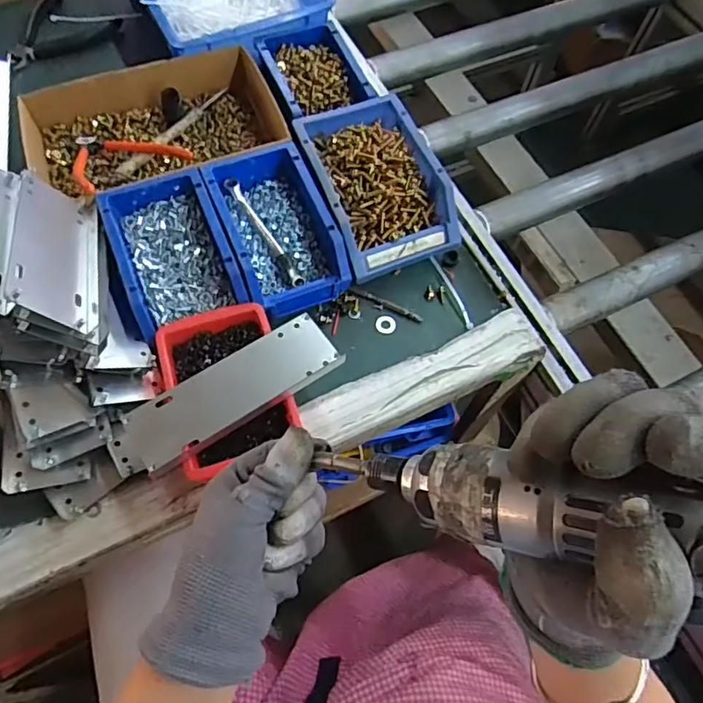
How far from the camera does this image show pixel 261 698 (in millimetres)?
526

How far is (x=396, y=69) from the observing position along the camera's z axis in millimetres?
803

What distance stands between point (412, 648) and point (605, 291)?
0.460 meters

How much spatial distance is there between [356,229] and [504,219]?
0.747 feet

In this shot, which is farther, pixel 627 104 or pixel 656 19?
pixel 627 104

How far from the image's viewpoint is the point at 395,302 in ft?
1.845

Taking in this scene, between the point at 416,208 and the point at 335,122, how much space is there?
0.132 metres

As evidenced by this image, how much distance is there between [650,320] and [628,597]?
822 mm

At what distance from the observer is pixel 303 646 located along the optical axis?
0.633 metres

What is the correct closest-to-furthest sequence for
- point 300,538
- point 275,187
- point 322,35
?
1. point 300,538
2. point 275,187
3. point 322,35

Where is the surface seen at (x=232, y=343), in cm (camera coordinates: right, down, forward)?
(-11.0, -0.8, 49.3)

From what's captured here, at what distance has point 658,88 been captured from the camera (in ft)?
5.172

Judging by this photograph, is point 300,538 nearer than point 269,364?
Yes

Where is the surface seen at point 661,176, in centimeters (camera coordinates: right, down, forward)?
(79.3, -44.8, 136.8)

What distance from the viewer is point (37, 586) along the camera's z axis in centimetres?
42.5

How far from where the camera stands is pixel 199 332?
494 millimetres

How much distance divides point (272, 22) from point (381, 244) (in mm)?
332

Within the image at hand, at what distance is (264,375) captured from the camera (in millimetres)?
456

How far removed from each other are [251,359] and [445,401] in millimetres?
202

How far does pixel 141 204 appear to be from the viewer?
54.2 centimetres

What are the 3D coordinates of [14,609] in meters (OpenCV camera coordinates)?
(-0.451, 0.344, 0.716)

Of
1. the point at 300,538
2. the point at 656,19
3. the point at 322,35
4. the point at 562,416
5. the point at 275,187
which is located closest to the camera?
the point at 562,416

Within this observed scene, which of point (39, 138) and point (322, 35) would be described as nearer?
point (39, 138)
